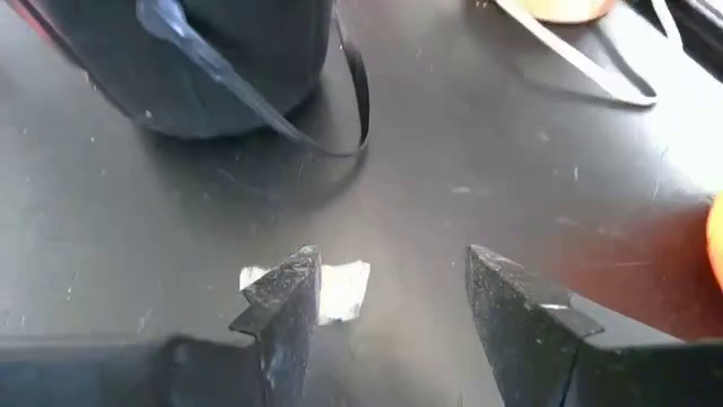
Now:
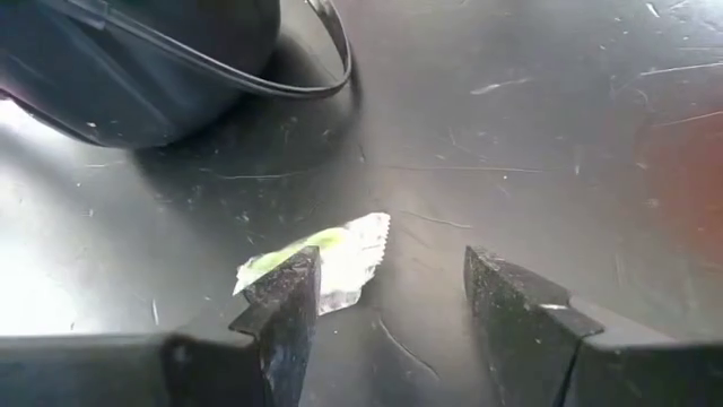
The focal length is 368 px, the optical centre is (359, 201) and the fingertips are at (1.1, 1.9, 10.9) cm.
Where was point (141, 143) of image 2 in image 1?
[168, 129]
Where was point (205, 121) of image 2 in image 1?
[238, 135]
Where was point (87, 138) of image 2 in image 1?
[127, 111]
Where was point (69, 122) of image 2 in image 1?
[121, 98]
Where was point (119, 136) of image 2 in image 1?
[151, 117]
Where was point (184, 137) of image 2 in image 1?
[212, 138]
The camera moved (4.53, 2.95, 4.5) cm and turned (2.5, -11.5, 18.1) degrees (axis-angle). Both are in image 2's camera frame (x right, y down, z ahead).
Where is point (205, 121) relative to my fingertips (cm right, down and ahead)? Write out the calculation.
Match in image 1: (238, 135)
Lens distortion: small
With the camera's turn undone = (238, 135) rotated by (-2.5, 11.5, -18.1) degrees = (304, 181)
Shift in x = 304 - 205 = 99 px
Pixels from centre = 304 - 359 = -55 px
Depth = (focal length * move right - pixels from centre * move ahead) / shift = (368 * 4.53 - (-55) * 4.5) / 99 = (1667.04 - (-247.5)) / 99 = 1914.54 / 99 = 19.3 cm
Right of the camera = (x - centre x) * depth / focal length = (205 - 359) * 19.3 / 368 = -8.1 cm
Down from the camera = (y - centre y) * depth / focal length = (121 - 201) * 19.3 / 368 = -4.2 cm
From the fingertips = (right, down, depth) - fingertips = (-8.1, -4.2, 19.3) - (1.1, 1.9, 10.9) = (-9.2, -6.1, 8.4) cm
Would the fingertips close on that exact spot? no
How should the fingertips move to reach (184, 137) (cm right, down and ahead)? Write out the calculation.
Match in image 1: (212, 138)
Lens distortion: small
With the camera's turn undone = (212, 138) rotated by (-2.5, 11.5, -18.1) degrees = (283, 192)
Shift in x = 283 - 184 = 99 px
Pixels from centre = 283 - 359 = -76 px
Depth = (focal length * move right - pixels from centre * move ahead) / shift = (368 * 4.53 - (-76) * 4.5) / 99 = (1667.04 - (-342)) / 99 = 2009.04 / 99 = 20.3 cm
Right of the camera = (x - centre x) * depth / focal length = (184 - 359) * 20.3 / 368 = -9.7 cm
Down from the camera = (y - centre y) * depth / focal length = (137 - 201) * 20.3 / 368 = -3.5 cm
From the fingertips = (right, down, depth) - fingertips = (-9.7, -3.5, 20.3) - (1.1, 1.9, 10.9) = (-10.8, -5.4, 9.4) cm
Would the fingertips close on that exact spot? no
